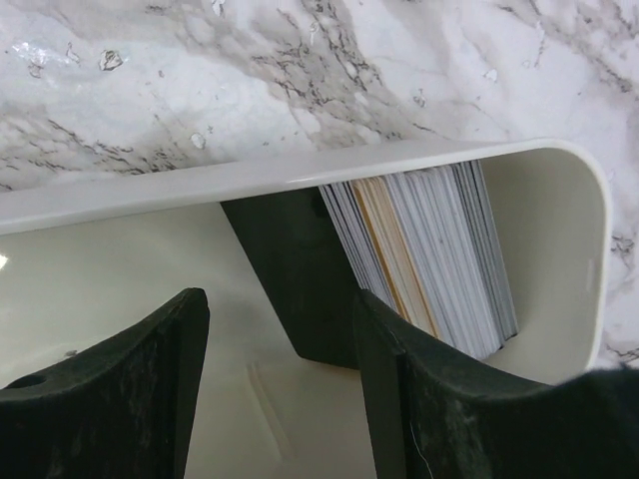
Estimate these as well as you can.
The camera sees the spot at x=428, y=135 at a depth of 21 cm.
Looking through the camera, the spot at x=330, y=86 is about 18 cm away.
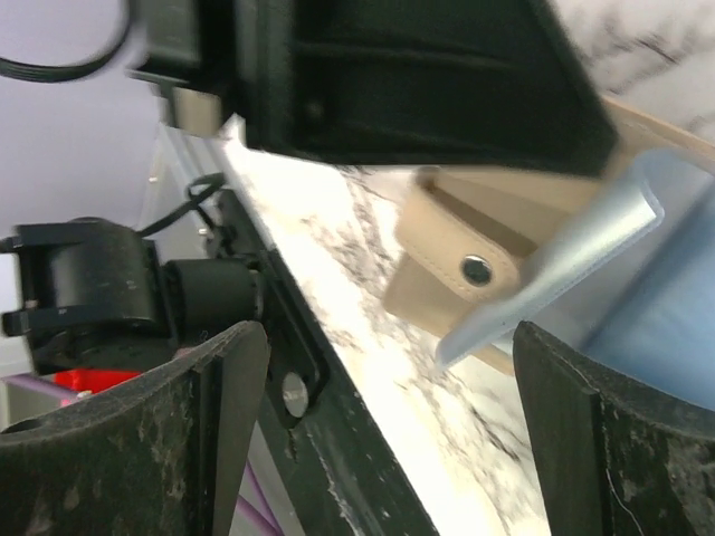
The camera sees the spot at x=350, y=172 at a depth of 28 cm.
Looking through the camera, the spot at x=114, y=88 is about 51 cm away.
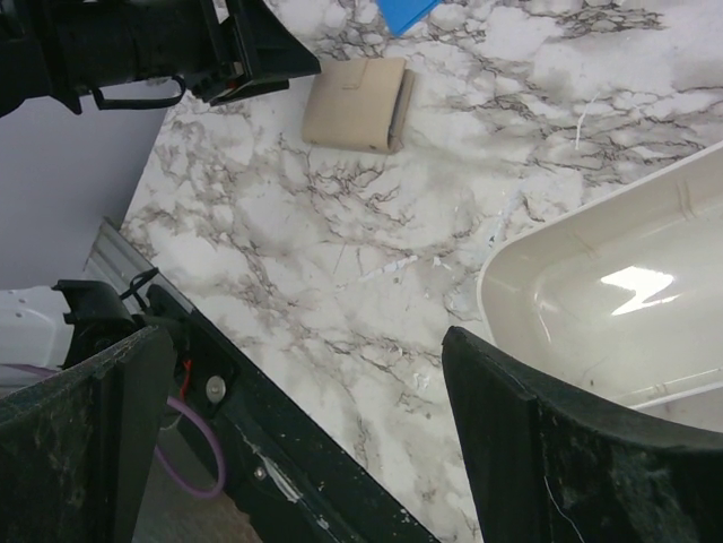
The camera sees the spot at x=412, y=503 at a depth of 37 cm.
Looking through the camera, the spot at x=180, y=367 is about 54 cm away.
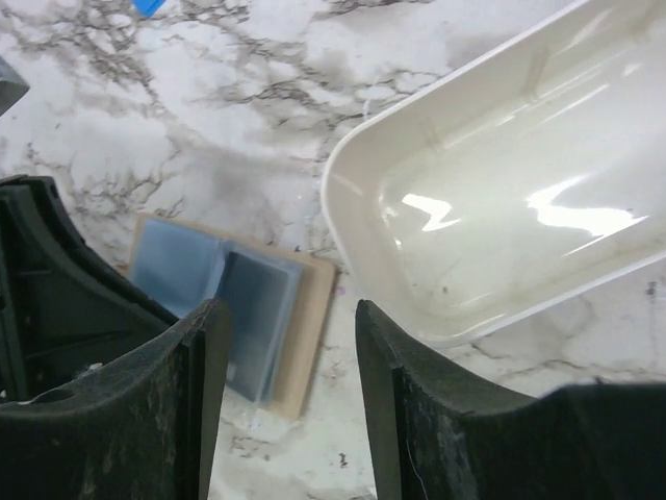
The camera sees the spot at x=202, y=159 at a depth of 32 cm.
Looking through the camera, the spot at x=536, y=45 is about 25 cm away.
